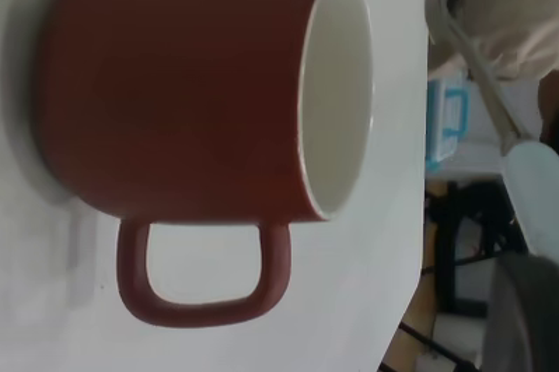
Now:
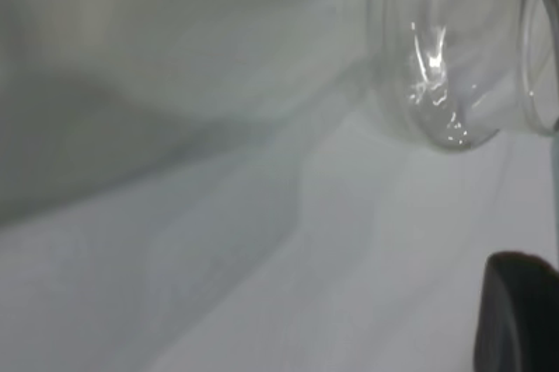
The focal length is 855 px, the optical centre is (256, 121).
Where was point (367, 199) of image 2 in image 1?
out of view
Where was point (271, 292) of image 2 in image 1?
out of view
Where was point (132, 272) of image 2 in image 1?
out of view
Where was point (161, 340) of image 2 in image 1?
out of view
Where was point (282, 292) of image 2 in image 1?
out of view
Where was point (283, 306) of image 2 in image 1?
out of view
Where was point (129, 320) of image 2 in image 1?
out of view
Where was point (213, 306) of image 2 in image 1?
out of view
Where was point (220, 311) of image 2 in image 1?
out of view
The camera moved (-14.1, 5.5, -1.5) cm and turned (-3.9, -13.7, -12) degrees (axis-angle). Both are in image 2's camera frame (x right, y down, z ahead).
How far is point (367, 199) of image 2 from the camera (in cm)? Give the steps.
Same point in image 1: out of view, so can't triangulate
Depth ≈ 19.4 cm
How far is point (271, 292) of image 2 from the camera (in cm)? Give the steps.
Same point in image 1: out of view, so can't triangulate
Depth ≈ 17.2 cm
